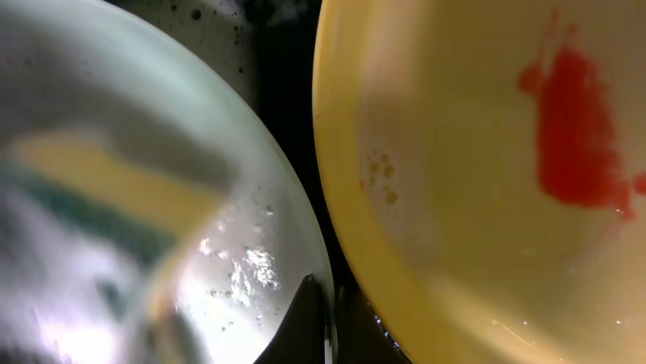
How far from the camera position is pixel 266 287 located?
0.327 ft

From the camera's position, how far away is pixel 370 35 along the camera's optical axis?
79mm

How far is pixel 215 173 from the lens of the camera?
98 mm

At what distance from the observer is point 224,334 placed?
106 millimetres

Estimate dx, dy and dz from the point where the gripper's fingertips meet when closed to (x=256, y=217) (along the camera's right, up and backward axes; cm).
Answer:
(-1.8, 2.4, -0.2)

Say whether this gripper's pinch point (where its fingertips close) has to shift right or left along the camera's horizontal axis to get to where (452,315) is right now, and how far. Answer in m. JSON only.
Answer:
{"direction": "right", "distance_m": 0.036}

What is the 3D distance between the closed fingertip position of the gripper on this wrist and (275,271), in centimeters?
1.6

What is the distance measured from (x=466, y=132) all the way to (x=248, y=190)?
62mm

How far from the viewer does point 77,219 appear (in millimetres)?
109

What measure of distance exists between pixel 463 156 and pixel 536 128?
0.060 ft

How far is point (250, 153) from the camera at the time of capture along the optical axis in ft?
0.31

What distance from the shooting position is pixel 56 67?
0.10 metres

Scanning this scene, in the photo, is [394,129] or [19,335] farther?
[19,335]

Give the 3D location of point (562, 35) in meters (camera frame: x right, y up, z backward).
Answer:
(0.057, 0.034, -0.076)

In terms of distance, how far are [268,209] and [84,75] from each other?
0.228 feet

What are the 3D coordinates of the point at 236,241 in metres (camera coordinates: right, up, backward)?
(-0.025, -0.018, -0.099)

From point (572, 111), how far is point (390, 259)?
57 millimetres

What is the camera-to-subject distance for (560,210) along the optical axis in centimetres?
8.2

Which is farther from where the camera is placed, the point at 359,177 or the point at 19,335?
the point at 19,335

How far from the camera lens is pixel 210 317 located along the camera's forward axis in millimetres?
106

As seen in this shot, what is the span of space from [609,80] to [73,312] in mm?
174

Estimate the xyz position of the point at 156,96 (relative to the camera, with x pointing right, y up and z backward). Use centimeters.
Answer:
(-4.8, 2.5, -9.6)

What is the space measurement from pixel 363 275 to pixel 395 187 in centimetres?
2.4
